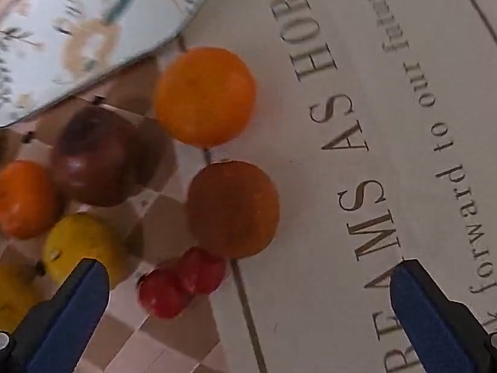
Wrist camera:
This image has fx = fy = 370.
What's the distance to the plate from the camera position? Answer in millimeters.
=> About 300 millimetres.
In the real world, how wide is the brownish orange? Answer in millimeters.
=> About 52 millimetres.
Taking depth into account, what's the distance between the brownish orange at (232, 208) and the red fruits at (187, 279)? Answer in millimeters.
=> About 55 millimetres.
